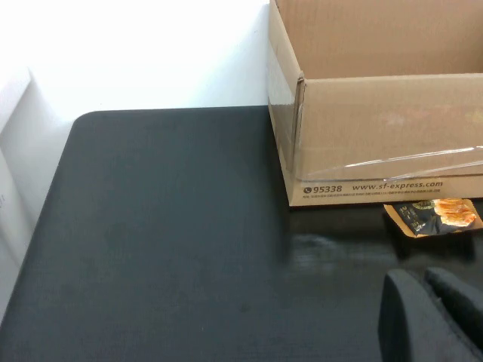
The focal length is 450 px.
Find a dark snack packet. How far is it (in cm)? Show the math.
Pixel: (440, 216)
Edges: (395, 221), (477, 213)
Span in pixels = sqrt((477 - 395)**2 + (221 - 213)**2) = 82 px
Actual span ~ 7.8 cm
Depth = focal length * actual span / span in pixels = 450 * 7.8 / 82 = 42.8 cm
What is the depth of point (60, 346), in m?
0.365
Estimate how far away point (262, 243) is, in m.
0.447
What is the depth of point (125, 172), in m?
0.534
